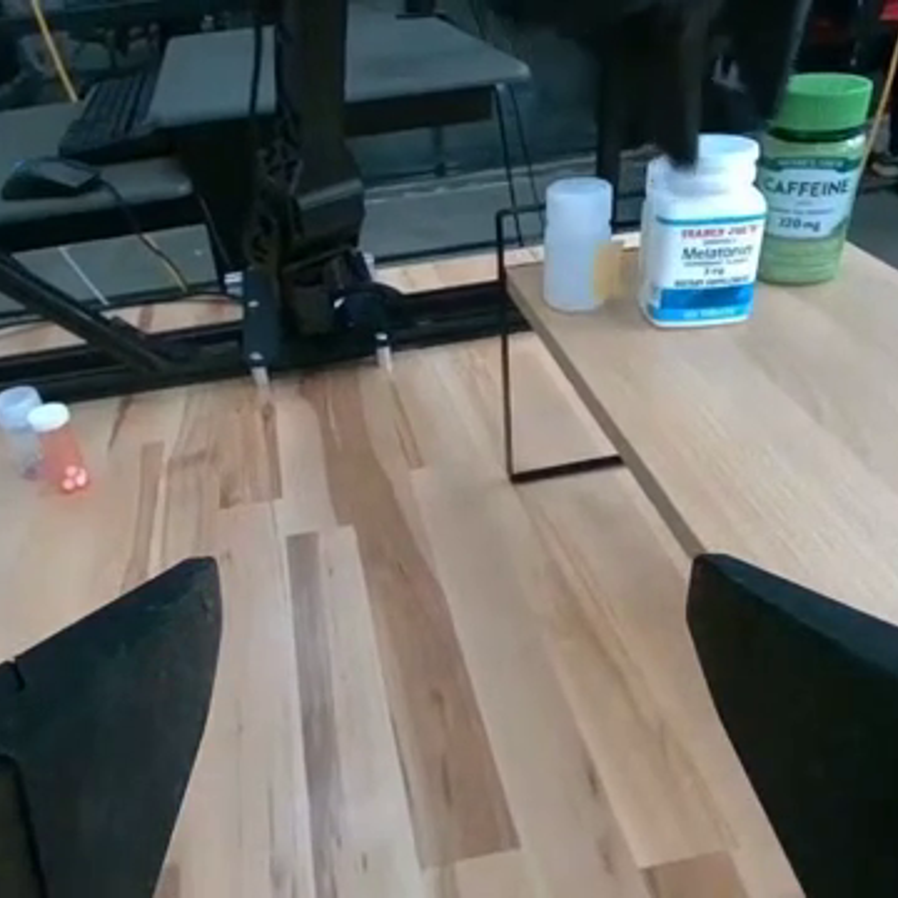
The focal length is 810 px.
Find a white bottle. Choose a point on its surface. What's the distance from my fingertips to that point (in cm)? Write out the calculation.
Where the fingertips would meet: at (467, 588), depth ≈ 10.9 cm
White bottle: at (709, 208), depth ≈ 36.8 cm
Forward = object depth - fingertip depth = 36.8 - 10.9 = 25.9 cm
Right of the fingertips ≈ 13.6 cm
Down from the fingertips ≈ -13.0 cm
Distance = √(forward² + right² + down²) = √(25.9² + 13.6² + (-13.0)²) = 32.0 cm
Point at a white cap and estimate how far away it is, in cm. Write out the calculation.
Pixel: (577, 195)
Opposite edges: (547, 203), (612, 203)
Size in the image = 612 - 547 = 65 px
True size ≈ 3.1 cm
Distance from the camera = focal length × true size / size in the image = 810 × 3.1 / 65 = 38.6 cm
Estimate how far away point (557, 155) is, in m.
3.400
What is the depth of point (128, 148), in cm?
103.1
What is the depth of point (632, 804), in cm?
34.7
